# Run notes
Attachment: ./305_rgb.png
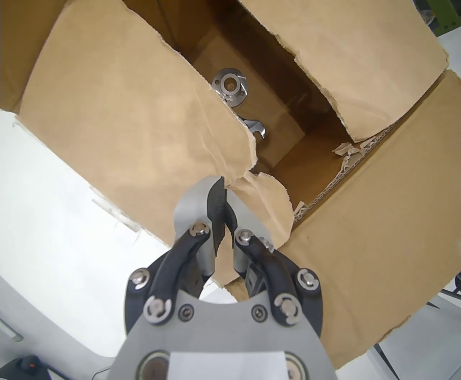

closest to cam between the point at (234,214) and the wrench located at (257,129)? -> the point at (234,214)
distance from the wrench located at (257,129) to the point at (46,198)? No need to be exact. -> 40 centimeters
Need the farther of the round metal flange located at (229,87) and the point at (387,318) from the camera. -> the round metal flange located at (229,87)
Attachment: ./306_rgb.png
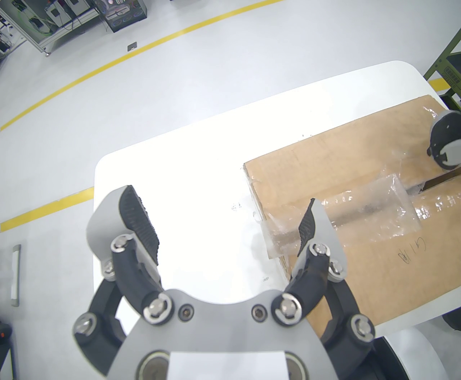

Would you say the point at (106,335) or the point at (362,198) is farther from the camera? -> the point at (362,198)
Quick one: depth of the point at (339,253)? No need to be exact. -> 9 centimeters
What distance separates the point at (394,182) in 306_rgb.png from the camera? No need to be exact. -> 20 centimeters
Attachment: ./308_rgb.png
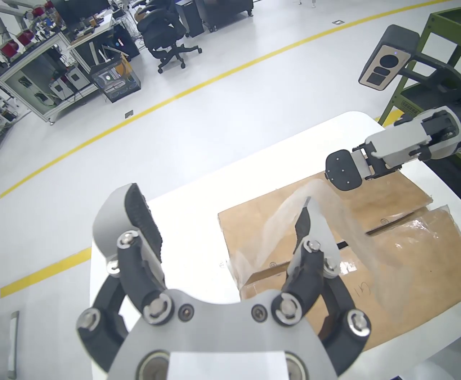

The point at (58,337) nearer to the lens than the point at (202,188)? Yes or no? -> no
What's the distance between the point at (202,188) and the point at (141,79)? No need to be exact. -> 272 centimeters
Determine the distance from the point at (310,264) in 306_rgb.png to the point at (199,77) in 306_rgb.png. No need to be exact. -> 167 centimeters
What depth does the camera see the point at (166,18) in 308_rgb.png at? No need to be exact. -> 199 centimeters
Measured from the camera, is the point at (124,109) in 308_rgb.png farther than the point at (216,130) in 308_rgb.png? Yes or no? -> yes
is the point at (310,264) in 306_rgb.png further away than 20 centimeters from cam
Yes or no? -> no
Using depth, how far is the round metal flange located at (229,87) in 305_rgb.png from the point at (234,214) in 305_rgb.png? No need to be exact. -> 24 centimeters
